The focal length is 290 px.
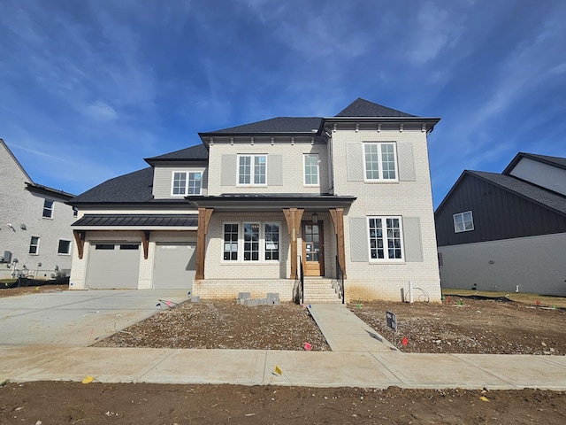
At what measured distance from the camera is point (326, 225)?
40.1 ft

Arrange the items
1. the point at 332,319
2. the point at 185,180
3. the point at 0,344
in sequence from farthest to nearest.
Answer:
1. the point at 185,180
2. the point at 332,319
3. the point at 0,344

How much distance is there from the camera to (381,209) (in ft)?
37.9

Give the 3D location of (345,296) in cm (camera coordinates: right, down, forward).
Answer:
(216, 290, 1009)

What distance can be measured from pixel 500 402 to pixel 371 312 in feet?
17.8

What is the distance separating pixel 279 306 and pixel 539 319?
24.5 feet

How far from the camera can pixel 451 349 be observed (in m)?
5.48

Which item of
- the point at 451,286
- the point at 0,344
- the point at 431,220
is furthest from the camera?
the point at 451,286

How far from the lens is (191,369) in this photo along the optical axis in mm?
4273

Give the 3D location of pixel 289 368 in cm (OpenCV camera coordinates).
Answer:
(10, 233, 434)

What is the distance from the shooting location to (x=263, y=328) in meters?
6.80

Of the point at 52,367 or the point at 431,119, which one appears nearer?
the point at 52,367

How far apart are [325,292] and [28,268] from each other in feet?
65.0

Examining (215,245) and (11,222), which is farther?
(11,222)

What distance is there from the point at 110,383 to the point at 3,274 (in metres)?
19.7

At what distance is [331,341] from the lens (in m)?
5.81

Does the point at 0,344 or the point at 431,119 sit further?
the point at 431,119

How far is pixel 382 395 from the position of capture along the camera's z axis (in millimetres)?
3584

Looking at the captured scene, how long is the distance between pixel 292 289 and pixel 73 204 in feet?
40.2

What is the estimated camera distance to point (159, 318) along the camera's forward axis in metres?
7.59

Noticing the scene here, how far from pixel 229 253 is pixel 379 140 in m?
7.84

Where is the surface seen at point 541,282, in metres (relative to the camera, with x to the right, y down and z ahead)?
(12.57, 3.42, 14.12)

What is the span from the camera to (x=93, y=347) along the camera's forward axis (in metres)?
5.31
